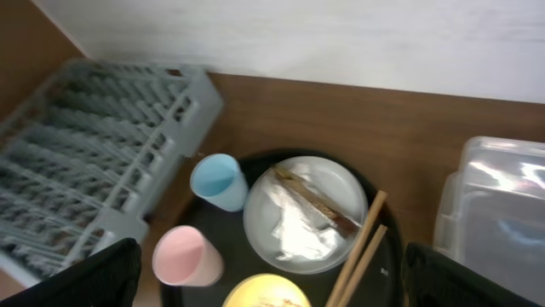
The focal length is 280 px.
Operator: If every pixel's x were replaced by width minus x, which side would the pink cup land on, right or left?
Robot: right
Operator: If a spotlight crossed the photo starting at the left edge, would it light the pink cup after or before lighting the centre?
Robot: before
